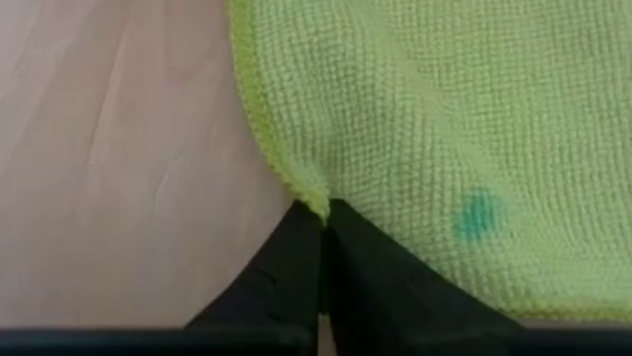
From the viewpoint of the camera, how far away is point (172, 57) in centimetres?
10.5

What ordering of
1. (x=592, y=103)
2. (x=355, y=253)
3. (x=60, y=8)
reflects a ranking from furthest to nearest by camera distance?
1. (x=592, y=103)
2. (x=60, y=8)
3. (x=355, y=253)

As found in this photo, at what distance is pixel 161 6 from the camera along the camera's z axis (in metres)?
0.106

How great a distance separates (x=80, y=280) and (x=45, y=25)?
0.181ft

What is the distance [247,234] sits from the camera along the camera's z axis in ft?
0.333

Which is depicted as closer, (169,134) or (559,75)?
(169,134)

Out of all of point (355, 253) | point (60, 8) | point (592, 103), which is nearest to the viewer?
point (355, 253)

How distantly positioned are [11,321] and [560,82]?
0.133 meters

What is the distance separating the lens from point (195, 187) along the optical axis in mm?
101

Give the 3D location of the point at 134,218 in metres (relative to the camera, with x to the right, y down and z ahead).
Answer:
(-0.037, 0.008, 0.099)

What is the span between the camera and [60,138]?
3.89 inches

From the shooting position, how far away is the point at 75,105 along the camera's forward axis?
0.100 metres

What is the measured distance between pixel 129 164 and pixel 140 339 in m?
0.071

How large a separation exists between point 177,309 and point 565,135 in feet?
0.318

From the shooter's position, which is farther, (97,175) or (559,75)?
(559,75)

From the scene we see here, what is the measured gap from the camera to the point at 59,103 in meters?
0.100

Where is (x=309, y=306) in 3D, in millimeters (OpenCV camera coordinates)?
(-1, 17, 66)

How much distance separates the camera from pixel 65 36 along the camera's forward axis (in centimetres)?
10.2

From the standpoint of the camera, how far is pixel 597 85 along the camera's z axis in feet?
0.408

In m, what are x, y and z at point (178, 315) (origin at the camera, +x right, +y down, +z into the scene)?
(-0.027, 0.027, 0.098)

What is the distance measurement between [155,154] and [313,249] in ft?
0.131

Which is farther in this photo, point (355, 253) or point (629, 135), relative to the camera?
point (629, 135)

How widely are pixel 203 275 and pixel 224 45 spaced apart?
0.049m
